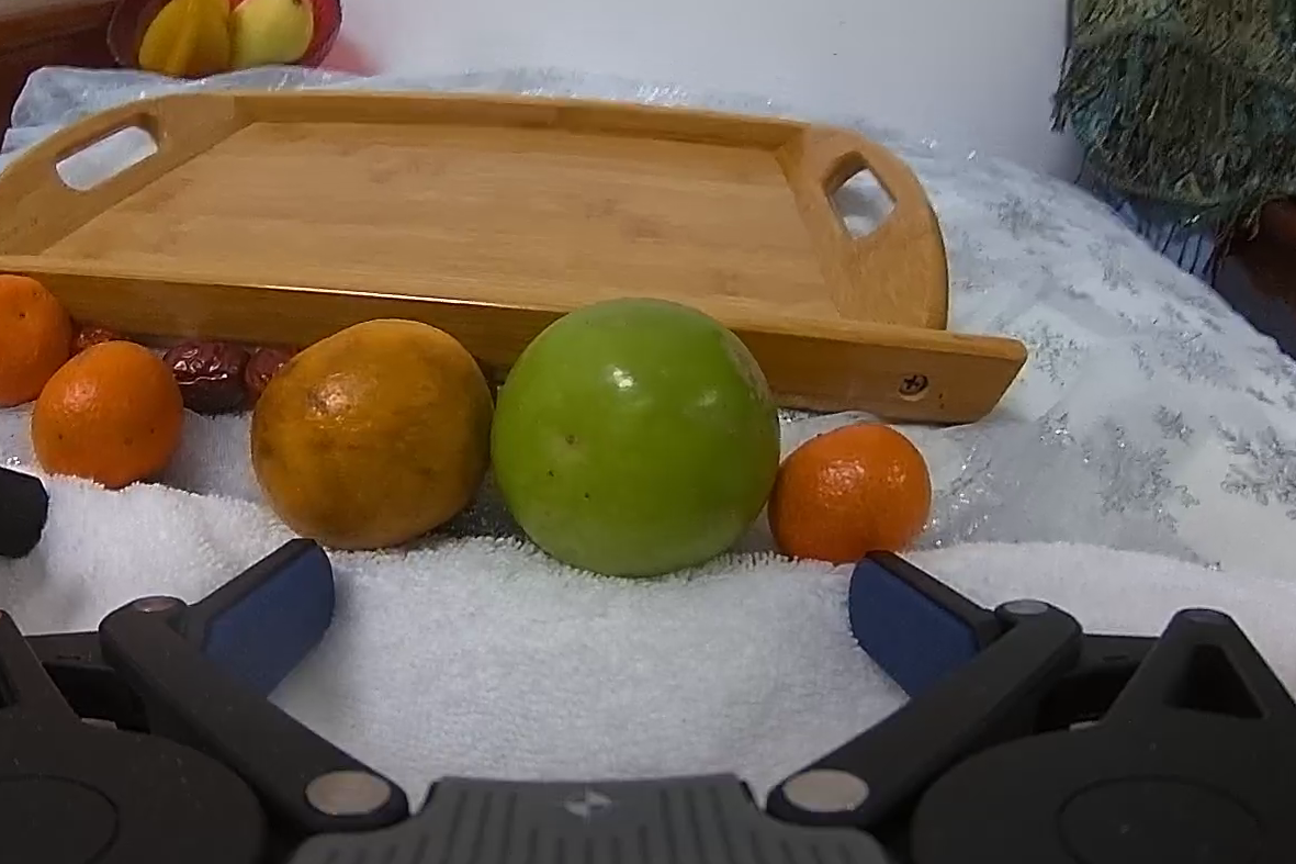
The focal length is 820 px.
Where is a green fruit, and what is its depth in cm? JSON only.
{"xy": [633, 430], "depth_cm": 13.7}
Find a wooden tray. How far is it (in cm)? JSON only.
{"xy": [285, 217], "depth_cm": 29.7}
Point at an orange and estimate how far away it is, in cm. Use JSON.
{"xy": [109, 416], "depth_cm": 16.2}
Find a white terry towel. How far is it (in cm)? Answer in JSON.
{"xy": [469, 654], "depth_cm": 13.0}
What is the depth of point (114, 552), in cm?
14.0
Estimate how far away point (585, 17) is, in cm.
72.7
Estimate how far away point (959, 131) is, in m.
0.723
